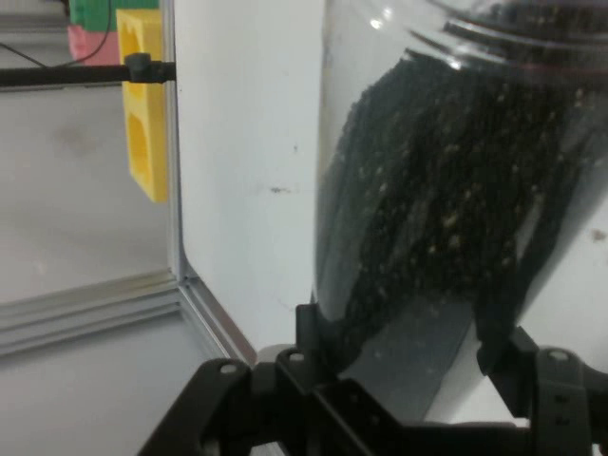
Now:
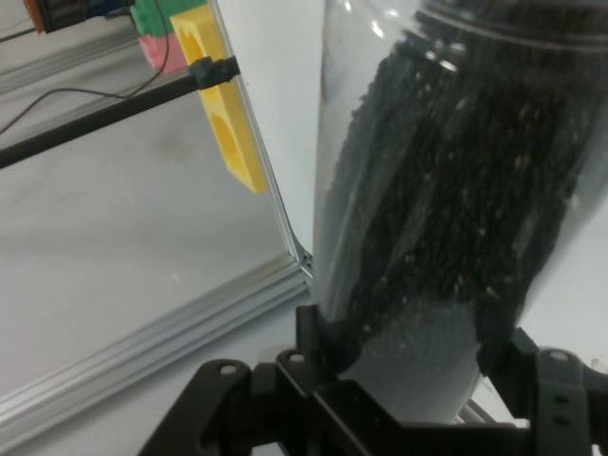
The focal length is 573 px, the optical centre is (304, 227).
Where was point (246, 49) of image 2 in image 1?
[188, 59]
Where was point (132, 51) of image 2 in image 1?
[58, 37]
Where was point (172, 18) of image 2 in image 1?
[118, 11]
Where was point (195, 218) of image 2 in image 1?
[79, 213]
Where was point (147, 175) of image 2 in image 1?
[39, 158]
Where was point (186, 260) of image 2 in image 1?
[57, 253]
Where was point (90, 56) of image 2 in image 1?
[11, 28]
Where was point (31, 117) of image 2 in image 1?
out of view
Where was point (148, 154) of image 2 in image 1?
[46, 138]
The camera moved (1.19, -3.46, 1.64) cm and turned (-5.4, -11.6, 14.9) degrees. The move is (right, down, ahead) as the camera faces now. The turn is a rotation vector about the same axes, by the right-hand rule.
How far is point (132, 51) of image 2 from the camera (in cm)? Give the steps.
In image 1: (58, 37)
Lens distortion: small
Corrected for the turn = (58, 37) rotated by (5.4, 11.6, -14.9) degrees = (135, 45)
Disparity in y = 45 - 51 = -6 px, too small to triangulate
Estimated depth: about 262.5 cm
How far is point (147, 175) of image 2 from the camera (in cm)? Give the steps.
In image 1: (39, 158)
Lens distortion: small
Corrected for the turn = (39, 158) rotated by (5.4, 11.6, -14.9) degrees = (152, 162)
Disparity in y = 162 - 175 = -13 px
Pixels from centre = 162 - 227 = -65 px
Depth = (focal length * move down - pixels from centre * move ahead) / disparity = (573 * (-3.46) - (-65) * 1.64) / (-13) = (-1982.58 - (-106.6)) / (-13) = -1875.98 / (-13) = 144.3 cm
